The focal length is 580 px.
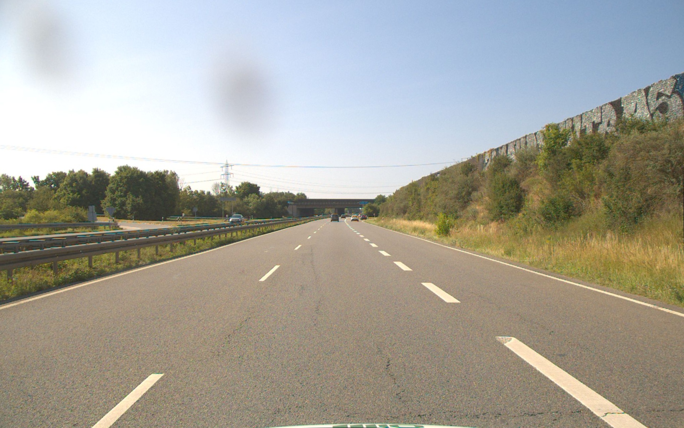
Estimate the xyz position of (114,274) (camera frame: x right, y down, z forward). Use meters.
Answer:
(-6.13, 1.60, 15.13)

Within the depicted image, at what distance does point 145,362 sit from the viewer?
19.4 feet

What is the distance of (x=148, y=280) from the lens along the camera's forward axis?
13824 mm

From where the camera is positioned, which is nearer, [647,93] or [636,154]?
[636,154]

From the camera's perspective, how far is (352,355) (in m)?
6.37

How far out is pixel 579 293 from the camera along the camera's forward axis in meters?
11.8

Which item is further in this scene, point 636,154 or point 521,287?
point 636,154

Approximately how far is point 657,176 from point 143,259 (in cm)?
1855

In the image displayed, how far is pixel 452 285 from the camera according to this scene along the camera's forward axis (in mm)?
12814

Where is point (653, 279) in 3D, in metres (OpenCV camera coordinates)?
(6.19, 1.33, 11.63)

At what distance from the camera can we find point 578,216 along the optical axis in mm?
24279

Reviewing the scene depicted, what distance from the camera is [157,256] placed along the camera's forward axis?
873 inches

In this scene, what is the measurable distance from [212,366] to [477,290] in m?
7.49

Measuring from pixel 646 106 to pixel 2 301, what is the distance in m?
27.9

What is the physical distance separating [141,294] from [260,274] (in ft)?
13.5

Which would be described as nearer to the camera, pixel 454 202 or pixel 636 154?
pixel 636 154

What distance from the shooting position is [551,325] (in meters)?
8.03

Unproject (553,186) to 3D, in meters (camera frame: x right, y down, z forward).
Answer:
(10.53, -1.20, 29.34)

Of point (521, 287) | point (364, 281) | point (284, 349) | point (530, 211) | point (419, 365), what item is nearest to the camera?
point (419, 365)

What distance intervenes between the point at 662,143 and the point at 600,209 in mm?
4335

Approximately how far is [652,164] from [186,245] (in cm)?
1934

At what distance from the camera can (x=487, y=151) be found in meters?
56.0

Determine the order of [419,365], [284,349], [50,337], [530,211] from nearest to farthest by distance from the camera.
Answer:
[419,365], [284,349], [50,337], [530,211]
